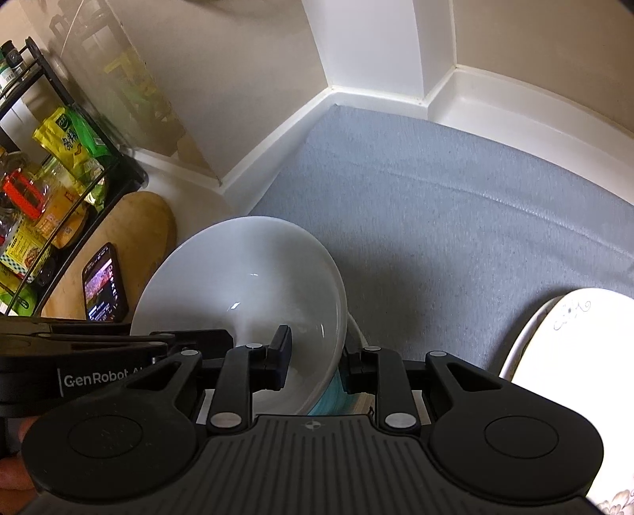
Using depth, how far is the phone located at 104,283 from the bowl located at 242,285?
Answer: Around 258 mm.
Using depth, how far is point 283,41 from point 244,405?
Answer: Around 336 mm.
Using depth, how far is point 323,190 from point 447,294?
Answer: Around 160 mm.
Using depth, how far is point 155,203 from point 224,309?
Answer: Around 298 mm.
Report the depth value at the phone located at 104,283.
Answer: Around 307 mm.
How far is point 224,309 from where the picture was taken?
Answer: Around 166 mm.
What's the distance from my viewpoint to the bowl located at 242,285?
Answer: Around 163 mm.
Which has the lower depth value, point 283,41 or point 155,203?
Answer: Point 283,41.
